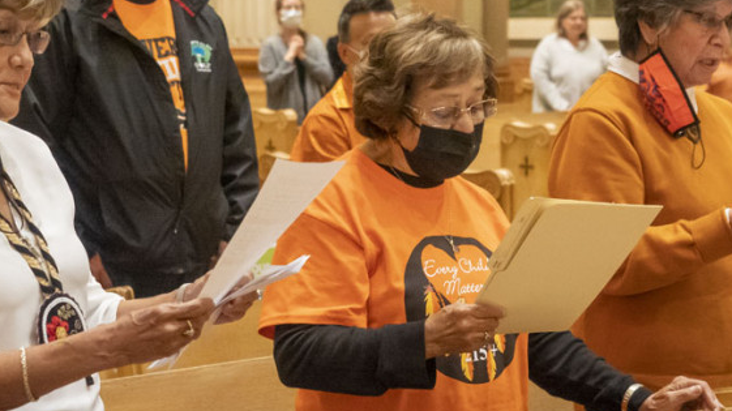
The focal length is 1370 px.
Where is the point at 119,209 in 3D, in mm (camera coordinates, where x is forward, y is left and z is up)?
(3527, 625, -9)

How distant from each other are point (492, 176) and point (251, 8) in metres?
5.42

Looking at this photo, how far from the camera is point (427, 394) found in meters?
2.19

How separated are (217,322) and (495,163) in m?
5.42

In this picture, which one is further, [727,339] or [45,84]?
[45,84]

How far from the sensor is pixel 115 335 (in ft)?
5.77

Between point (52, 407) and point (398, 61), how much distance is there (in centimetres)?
78

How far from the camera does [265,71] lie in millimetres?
7633

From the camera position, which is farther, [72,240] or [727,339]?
[727,339]

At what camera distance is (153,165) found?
138 inches

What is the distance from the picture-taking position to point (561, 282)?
2069 millimetres

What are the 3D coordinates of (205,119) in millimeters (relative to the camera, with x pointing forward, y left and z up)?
(3601, 417, 225)

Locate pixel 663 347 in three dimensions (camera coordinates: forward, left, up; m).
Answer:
(2.66, -0.58, -0.28)

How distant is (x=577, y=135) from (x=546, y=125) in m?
3.74

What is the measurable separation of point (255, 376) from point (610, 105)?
3.24 feet

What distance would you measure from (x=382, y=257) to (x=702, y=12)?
941 mm

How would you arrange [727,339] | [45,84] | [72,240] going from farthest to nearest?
[45,84] > [727,339] > [72,240]

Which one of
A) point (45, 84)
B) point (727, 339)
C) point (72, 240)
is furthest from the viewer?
point (45, 84)

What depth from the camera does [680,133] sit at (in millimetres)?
2700

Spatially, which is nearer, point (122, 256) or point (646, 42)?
point (646, 42)

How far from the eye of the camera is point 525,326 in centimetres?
209

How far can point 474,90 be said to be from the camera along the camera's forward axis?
2278 millimetres

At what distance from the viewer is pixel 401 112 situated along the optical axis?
2270 millimetres
